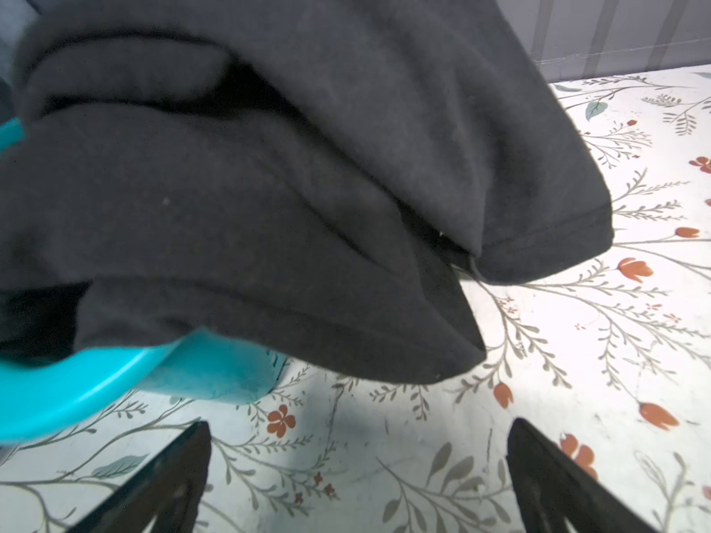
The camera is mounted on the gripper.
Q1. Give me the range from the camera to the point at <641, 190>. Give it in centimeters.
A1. Roughly 19.4 cm

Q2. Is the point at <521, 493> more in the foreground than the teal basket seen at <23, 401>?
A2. No

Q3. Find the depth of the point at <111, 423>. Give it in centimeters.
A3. Roughly 17.0 cm

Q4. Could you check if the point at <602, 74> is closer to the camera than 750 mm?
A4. Yes

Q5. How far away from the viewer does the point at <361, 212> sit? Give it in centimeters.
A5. Roughly 8.5 cm

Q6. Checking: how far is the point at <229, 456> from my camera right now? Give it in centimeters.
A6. Roughly 14.5 cm

